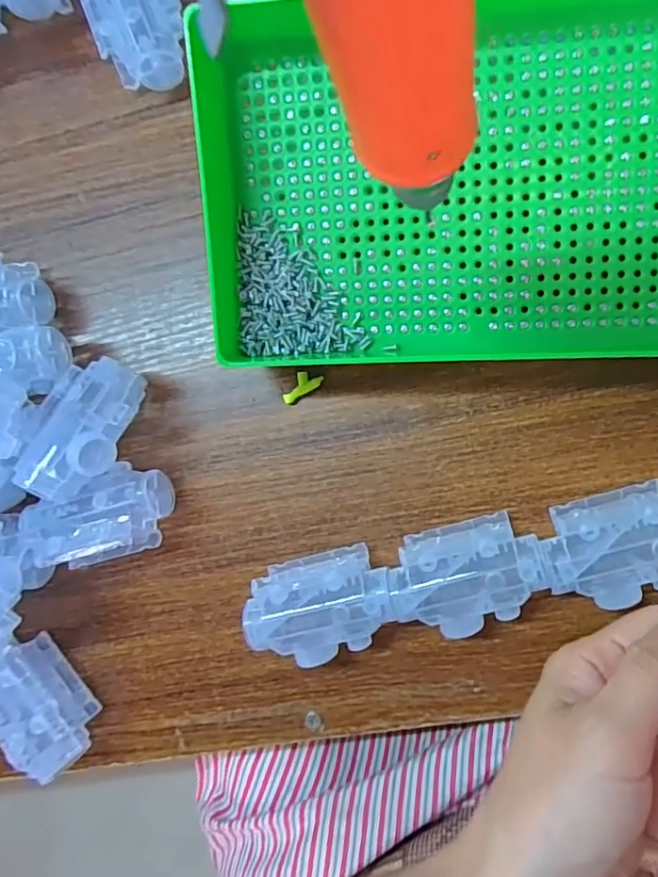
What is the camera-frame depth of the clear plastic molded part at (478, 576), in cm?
25.5
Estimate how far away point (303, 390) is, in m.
0.281
